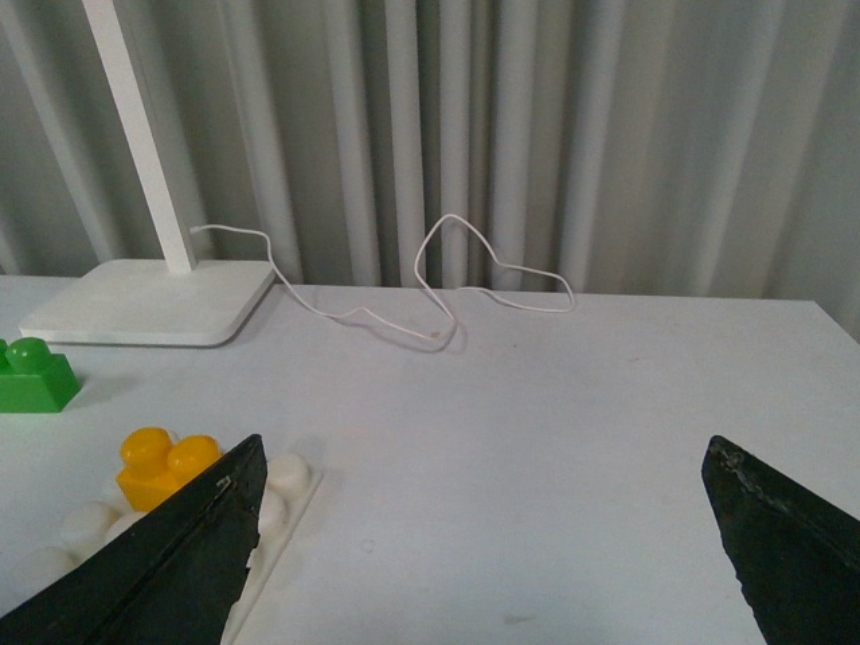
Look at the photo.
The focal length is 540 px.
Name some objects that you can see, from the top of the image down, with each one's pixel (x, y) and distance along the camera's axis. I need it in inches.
gray curtain: [645, 147], 20.9 in
white lamp stand: [176, 300], 21.0 in
green toy block: [32, 378], 15.7 in
orange toy block: [155, 468], 11.6 in

